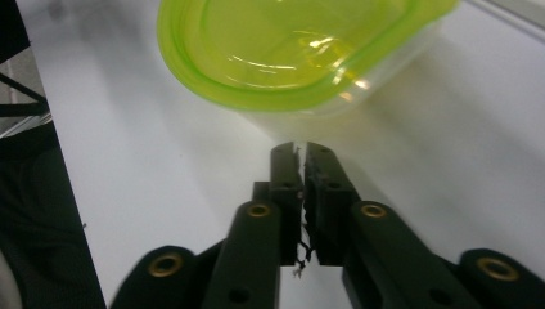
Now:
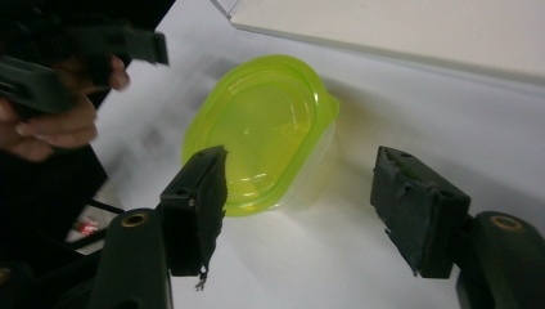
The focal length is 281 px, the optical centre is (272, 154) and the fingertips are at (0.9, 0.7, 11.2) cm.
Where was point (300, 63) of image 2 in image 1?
out of view
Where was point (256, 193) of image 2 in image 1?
[253, 85]
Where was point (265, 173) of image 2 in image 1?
[293, 66]
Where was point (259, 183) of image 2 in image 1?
[268, 75]
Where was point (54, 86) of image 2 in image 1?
out of view
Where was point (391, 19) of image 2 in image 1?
out of view
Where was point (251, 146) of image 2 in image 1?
[280, 22]
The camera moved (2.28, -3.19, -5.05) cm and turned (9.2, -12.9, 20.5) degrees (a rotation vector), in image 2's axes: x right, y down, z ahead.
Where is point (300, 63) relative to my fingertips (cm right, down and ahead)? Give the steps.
Match in image 1: out of view, so can't triangulate
Estimated depth: about 16.3 cm
Right of the camera = (x - centre x) * depth / focal length = (300 - 272) * 16.3 / 281 = 1.6 cm
Down from the camera = (y - centre y) * depth / focal length = (63 - 154) * 16.3 / 281 = -5.3 cm
From the fingertips = (right, down, depth) - fingertips = (1.6, -5.3, 16.3) - (0.9, 0.7, 11.2) = (0.7, -6.0, 5.1) cm
Would the fingertips close on that exact spot? no
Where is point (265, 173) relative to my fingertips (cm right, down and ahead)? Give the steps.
Match in image 1: (293, 66)
Lens distortion: small
Corrected for the turn = (293, 66) rotated by (-9.2, 12.9, -20.5) degrees = (331, 98)
Disparity in y = 98 - 173 = -75 px
Pixels from centre = 98 - 154 = -56 px
Depth = (focal length * move down - pixels from centre * move ahead) / disparity = (281 * (-3.19) - (-56) * (-5.05)) / (-75) = (-896.39 - 282.8) / (-75) = -1179.19 / (-75) = 15.7 cm
Right of the camera = (x - centre x) * depth / focal length = (265 - 272) * 15.7 / 281 = -0.4 cm
Down from the camera = (y - centre y) * depth / focal length = (173 - 154) * 15.7 / 281 = 1.1 cm
From the fingertips = (right, down, depth) - fingertips = (-0.4, 1.1, 15.7) - (0.9, 0.7, 11.2) = (-1.3, 0.4, 4.5) cm
Would the fingertips close on that exact spot? no
